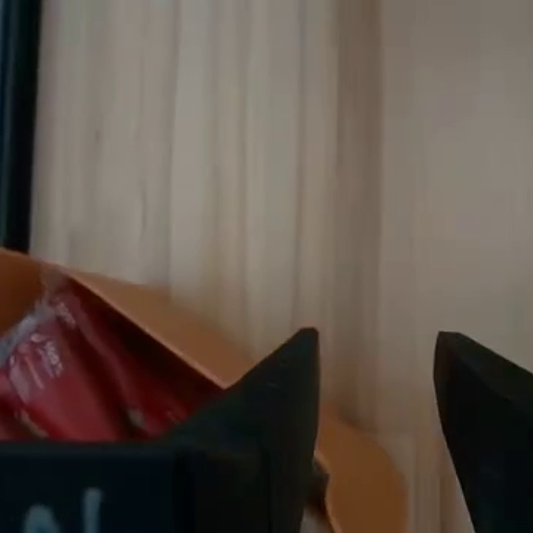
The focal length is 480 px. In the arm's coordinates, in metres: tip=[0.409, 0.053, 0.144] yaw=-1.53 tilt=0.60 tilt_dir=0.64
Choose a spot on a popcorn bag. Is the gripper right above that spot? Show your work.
Popcorn bag: at (86, 364)
Where the gripper would land: (465, 344)
Offset right in the picture ≈ -0.159 m
Offset up in the picture ≈ -0.009 m
Picture right, in the arm's axes = (cos(yaw), sin(yaw)) = (cos(-1.53), sin(-1.53)) = (0.041, -0.999)
Picture up, in the arm's axes = (-sin(yaw), cos(yaw)) = (0.999, 0.041)
Move = offset right × picture right + offset up × picture up = -0.159 × (0.041, -0.999) + (-0.009) × (0.999, 0.041) = (-0.016, 0.158) m
Target = tip + move = (0.409, 0.053) + (-0.016, 0.158) = (0.393, 0.211) m
Distance to move = √((-0.016)² + 0.158²) = 0.159 m
Lined up (within 0.02 m)? 0.159 ≥ 0.02, so no
